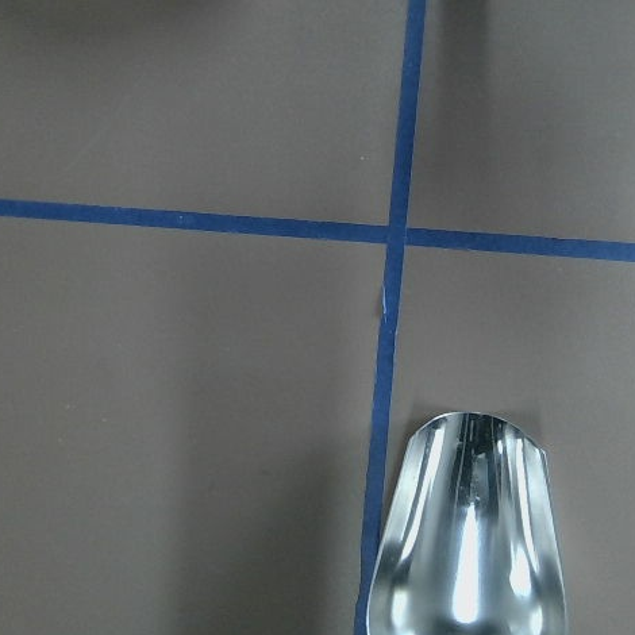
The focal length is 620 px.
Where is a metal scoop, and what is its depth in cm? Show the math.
Location: (468, 577)
Endpoints: (385, 530), (553, 530)
Size in pixels = 553 - 385 = 168 px
Real size ~ 8.6 cm
Depth = focal length * real size / size in pixels = 620 * 8.6 / 168 = 31.7 cm
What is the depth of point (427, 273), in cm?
34.6
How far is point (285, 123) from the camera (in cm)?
35.1
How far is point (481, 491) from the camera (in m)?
0.326
